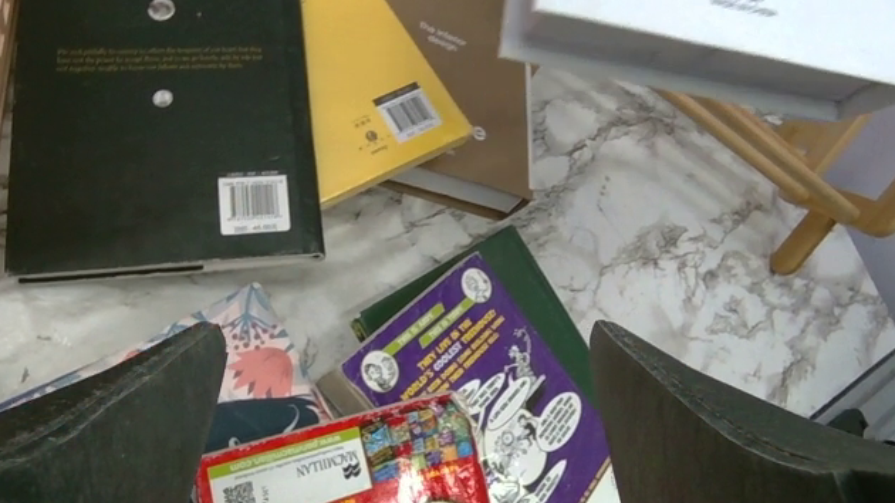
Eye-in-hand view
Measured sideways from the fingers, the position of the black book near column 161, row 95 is 139 millimeters left.
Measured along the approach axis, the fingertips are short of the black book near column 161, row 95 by 199 millimeters.
